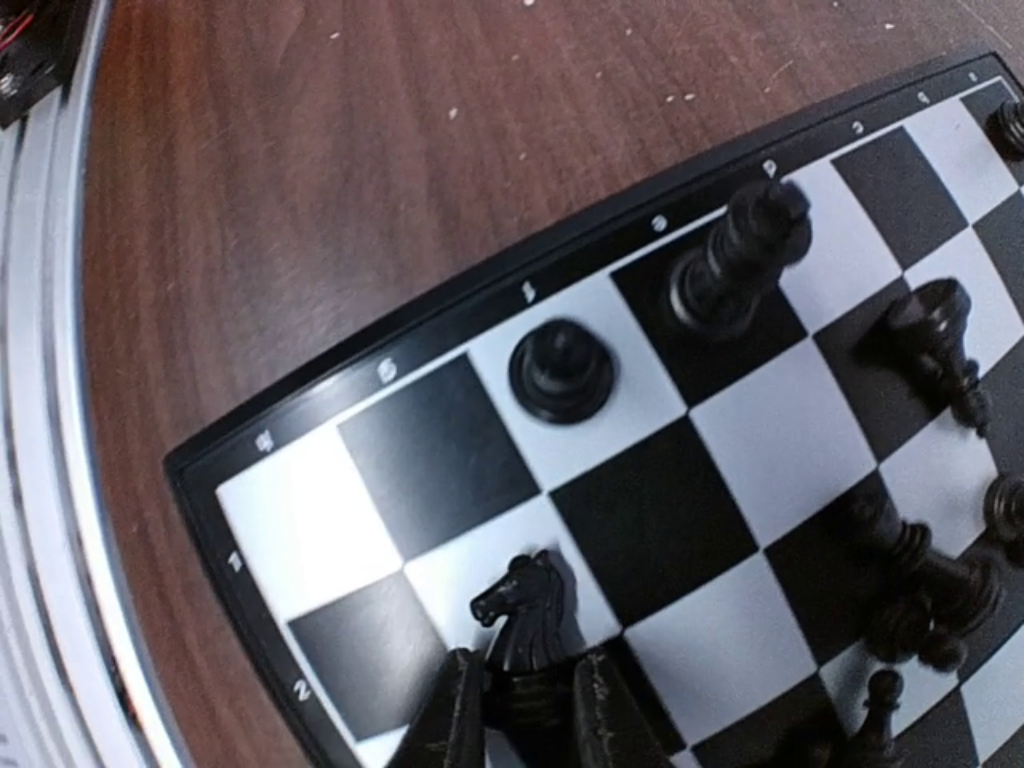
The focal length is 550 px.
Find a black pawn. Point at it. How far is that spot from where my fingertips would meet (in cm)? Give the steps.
Where the fingertips would meet: pixel (528, 671), depth ≈ 9.2 cm
Black pawn: pixel (560, 373), depth ≈ 9.8 cm
Ahead = object depth - fingertip depth = 9.8 - 9.2 = 0.6 cm
Right of the fingertips ≈ 0.6 cm
Down from the fingertips ≈ -5.6 cm
Straight-line distance = √(ahead² + right² + down²) = √(0.6² + 0.6² + (-5.6)²) = 5.7 cm
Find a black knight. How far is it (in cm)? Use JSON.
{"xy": [520, 608], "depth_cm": 9.5}
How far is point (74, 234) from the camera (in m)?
0.139
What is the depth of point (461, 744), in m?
0.067
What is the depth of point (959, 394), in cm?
9.1
